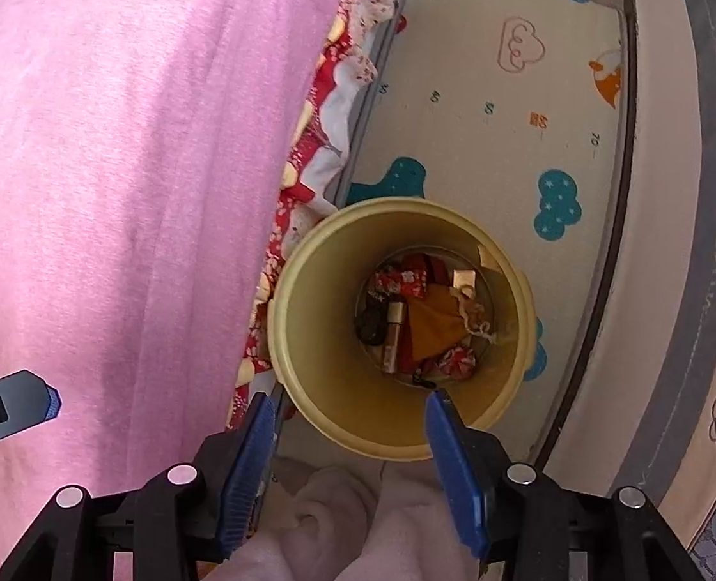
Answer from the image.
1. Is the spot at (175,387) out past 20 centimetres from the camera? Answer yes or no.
Yes
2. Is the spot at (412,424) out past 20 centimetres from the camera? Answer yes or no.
Yes
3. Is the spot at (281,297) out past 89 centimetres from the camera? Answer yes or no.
No
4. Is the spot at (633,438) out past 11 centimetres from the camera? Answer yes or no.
Yes
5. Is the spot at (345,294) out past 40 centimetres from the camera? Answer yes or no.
Yes
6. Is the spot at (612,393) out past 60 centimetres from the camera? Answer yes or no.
No
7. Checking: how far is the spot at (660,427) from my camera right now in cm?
22.4 centimetres
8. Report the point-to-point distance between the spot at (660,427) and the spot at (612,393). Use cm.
21.4 centimetres
